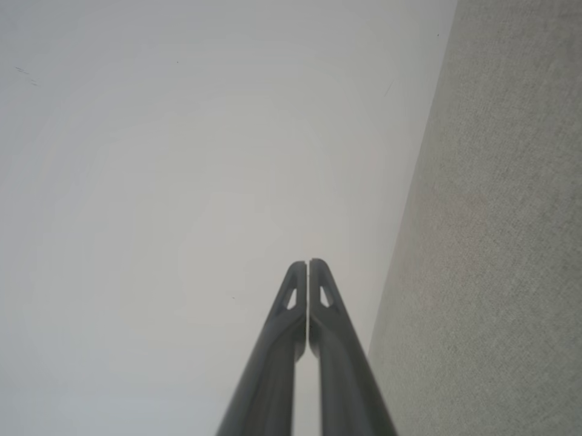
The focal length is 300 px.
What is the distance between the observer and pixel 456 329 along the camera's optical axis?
0.858ft

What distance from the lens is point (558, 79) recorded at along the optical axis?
0.519ft

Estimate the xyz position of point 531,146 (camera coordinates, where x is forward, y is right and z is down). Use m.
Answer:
(0.178, 0.152, -0.045)

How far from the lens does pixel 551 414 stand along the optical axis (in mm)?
158

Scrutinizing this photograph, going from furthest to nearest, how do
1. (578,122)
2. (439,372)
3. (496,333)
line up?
(439,372)
(496,333)
(578,122)

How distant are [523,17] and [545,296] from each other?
0.19 m

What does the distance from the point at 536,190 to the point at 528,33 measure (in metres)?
0.11

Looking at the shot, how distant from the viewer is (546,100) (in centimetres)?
16.7

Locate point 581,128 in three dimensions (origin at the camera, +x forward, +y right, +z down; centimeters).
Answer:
(14.3, 15.1, -4.6)

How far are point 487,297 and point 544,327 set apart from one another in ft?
0.18

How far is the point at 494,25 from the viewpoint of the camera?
0.23 meters

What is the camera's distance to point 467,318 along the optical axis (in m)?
0.25

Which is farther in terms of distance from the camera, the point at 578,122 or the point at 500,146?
the point at 500,146

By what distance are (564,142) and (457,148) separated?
130 mm

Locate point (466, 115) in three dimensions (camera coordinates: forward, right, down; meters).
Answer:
(0.266, 0.162, -0.095)

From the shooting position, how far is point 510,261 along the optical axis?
0.20m

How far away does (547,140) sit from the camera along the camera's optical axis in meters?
0.17

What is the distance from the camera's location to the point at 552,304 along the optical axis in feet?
0.52

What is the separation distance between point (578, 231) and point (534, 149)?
0.06 metres

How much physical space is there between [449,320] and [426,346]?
6.8 cm

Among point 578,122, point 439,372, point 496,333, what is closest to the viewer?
point 578,122

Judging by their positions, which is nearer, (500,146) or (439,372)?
(500,146)

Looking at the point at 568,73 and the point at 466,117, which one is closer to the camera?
the point at 568,73
